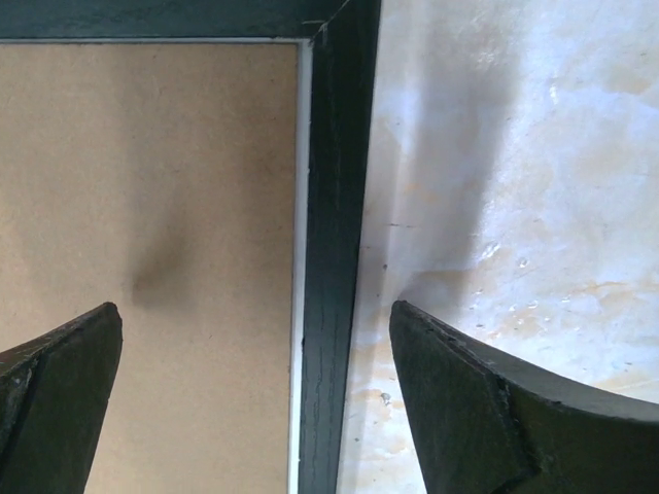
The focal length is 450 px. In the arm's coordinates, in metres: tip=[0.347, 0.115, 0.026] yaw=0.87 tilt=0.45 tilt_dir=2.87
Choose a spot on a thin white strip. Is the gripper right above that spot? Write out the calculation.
Thin white strip: pixel (302, 206)
Going straight down, the gripper lands at: (257, 305)
Error right in the picture: about 0.013 m
Error up in the picture: about 0.037 m
Picture right, in the arm's axes = (cos(yaw), sin(yaw)) = (cos(0.87), sin(0.87)) = (0.645, 0.764)
Picture up, in the arm's axes = (-sin(yaw), cos(yaw)) = (-0.764, 0.645)
Move = error right * picture right + error up * picture up = 0.013 * (0.645, 0.764) + 0.037 * (-0.764, 0.645) = (-0.020, 0.034) m
Goal = tip + move = (0.347, 0.115) + (-0.020, 0.034) = (0.327, 0.149) m
Distance to move = sqrt((-0.020)^2 + 0.034^2) = 0.039 m
Lined up (within 0.02 m)? 0.039 >= 0.02, so no
